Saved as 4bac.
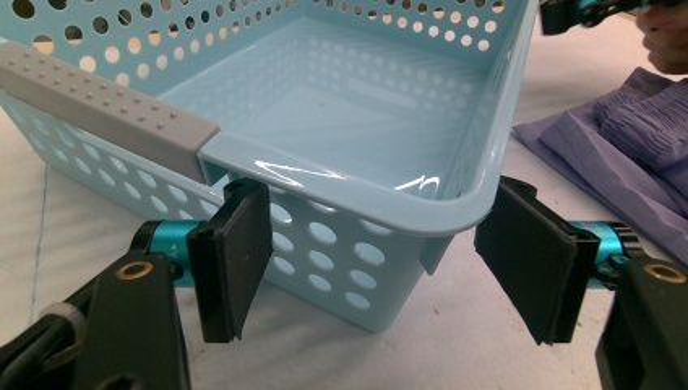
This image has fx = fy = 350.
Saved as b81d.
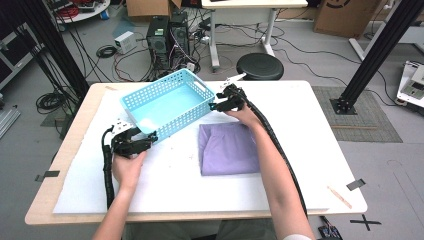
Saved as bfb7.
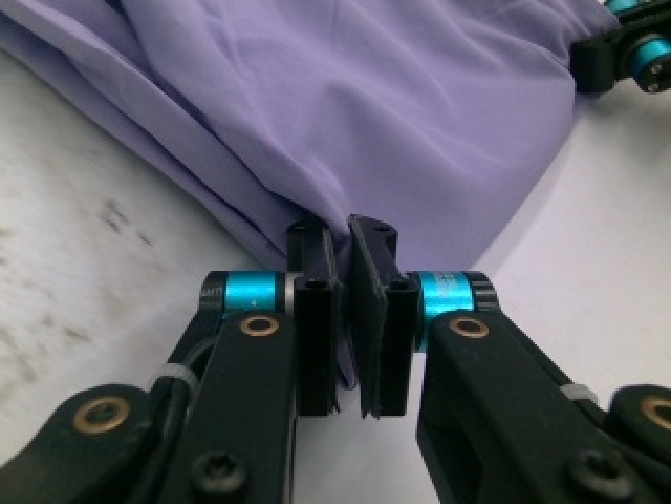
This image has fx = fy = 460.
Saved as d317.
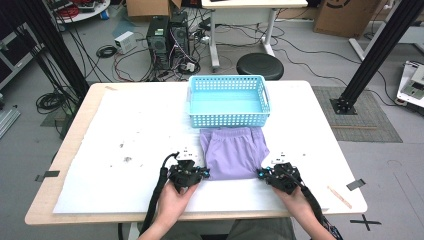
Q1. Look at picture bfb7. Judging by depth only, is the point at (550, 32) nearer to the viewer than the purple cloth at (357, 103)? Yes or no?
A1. No

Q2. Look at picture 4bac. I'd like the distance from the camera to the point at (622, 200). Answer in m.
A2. Approximately 0.195m

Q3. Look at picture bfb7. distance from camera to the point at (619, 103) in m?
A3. Approximately 0.218m

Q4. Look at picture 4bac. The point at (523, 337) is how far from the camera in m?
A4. Approximately 0.148m

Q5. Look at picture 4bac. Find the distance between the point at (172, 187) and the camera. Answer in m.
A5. Approximately 0.128m

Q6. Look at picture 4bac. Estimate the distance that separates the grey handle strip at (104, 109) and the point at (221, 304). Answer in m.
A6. Approximately 0.064m

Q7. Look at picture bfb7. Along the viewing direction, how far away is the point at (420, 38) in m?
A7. Approximately 0.172m

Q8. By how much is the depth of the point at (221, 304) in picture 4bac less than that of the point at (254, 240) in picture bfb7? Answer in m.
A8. 0.032m

